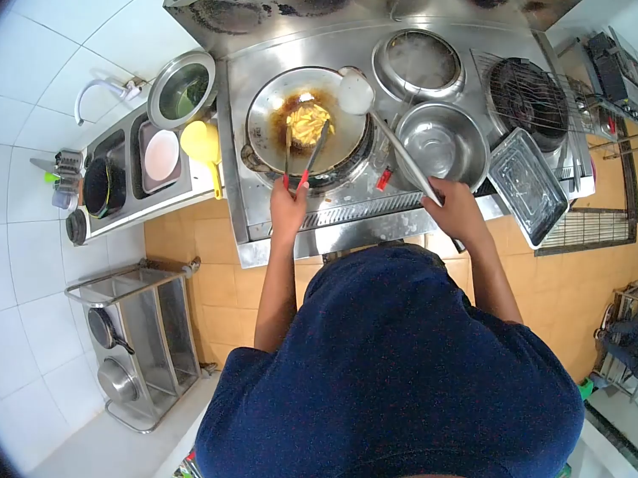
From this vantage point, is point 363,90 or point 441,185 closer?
point 441,185

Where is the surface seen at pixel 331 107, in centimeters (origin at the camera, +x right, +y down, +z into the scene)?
(3.2, -38.8, 70.0)

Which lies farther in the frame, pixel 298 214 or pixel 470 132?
pixel 470 132

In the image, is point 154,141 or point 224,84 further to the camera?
point 154,141

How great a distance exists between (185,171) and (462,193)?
88.7 centimetres

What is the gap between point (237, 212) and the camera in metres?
0.780

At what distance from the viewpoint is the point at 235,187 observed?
2.518 feet

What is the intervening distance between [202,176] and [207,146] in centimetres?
12.9

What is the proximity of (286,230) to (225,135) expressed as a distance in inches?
17.19

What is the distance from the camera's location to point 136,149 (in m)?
0.909

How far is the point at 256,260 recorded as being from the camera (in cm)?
76.5

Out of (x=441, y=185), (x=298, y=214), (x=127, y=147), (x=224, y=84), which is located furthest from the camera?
(x=127, y=147)

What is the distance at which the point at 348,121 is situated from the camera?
66.8cm

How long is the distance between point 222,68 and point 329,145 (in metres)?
0.497

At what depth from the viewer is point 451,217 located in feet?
1.247

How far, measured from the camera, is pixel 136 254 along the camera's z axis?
64.26 inches

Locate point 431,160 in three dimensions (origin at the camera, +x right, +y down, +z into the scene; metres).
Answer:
(0.342, -0.239, 0.720)

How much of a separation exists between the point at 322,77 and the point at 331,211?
40.8 cm

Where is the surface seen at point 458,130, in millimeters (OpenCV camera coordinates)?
(424, -335, 666)

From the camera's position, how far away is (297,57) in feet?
4.091

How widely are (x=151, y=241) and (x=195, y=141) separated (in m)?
1.273

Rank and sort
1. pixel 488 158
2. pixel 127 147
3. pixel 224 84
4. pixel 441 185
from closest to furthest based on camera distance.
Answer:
pixel 441 185 → pixel 488 158 → pixel 224 84 → pixel 127 147

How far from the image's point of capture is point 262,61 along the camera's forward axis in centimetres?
74.2
